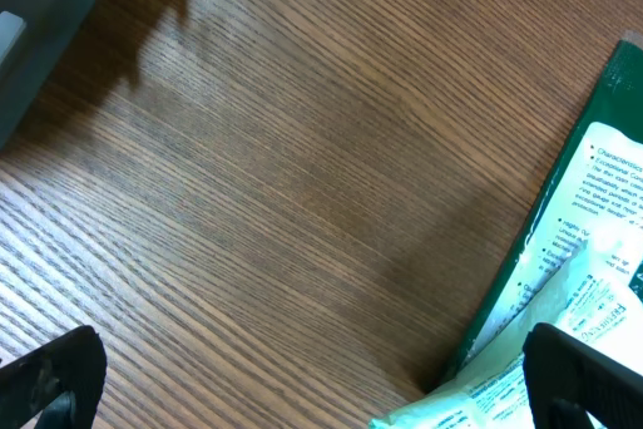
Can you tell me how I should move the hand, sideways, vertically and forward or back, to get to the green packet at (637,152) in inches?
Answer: Right by 5.6 inches, then up by 0.6 inches, then forward by 3.9 inches.
